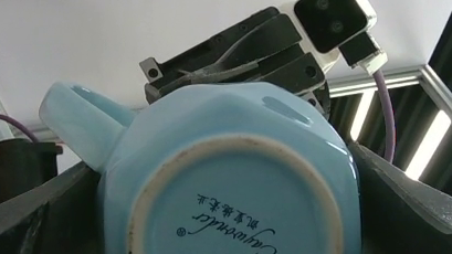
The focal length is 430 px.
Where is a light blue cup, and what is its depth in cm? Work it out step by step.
Pixel: (230, 193)
Endpoints: (102, 221), (359, 221)
Size in the image = 359 - 102 = 257 px
Real size: about 6.0 cm
Distance = focal length * real size / size in the image = 430 * 6.0 / 257 = 10.0 cm
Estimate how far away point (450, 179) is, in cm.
272.6
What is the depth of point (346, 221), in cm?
10.0
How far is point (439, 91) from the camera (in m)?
0.972
